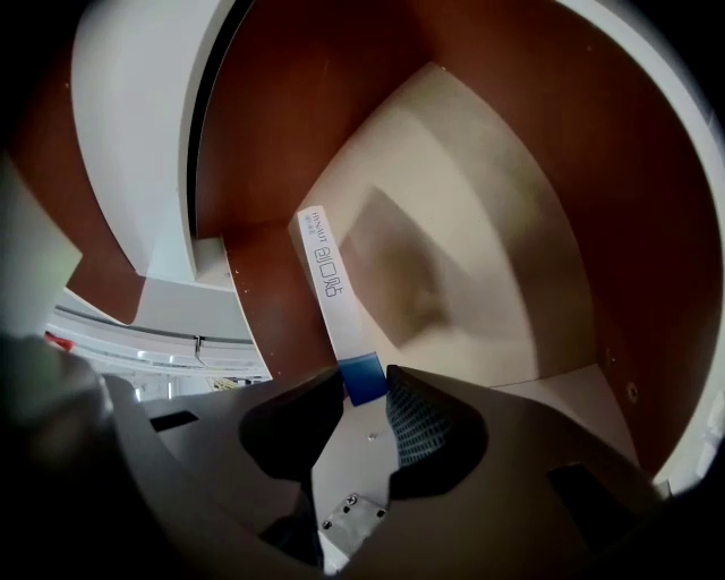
Compute the depth of the point at column 354, row 259 in camera coordinates.
About 6.8 inches.
distance from the point at column 423, row 359 to the point at column 210, row 261?
About 10.0 inches.
What is the distance between the camera and the point at column 437, row 275?
About 4.9 inches.
How far off is the point at column 423, row 359 from whoever took this picture?
About 5.8 inches.
Answer this for the image: the point at column 210, row 261 closer to the camera than the point at column 442, row 158?
No.
When you look at this photo, can you tell me which of the two, the point at column 283, row 276 or the point at column 454, row 342, is positioned farther away from the camera that took it?
The point at column 283, row 276.
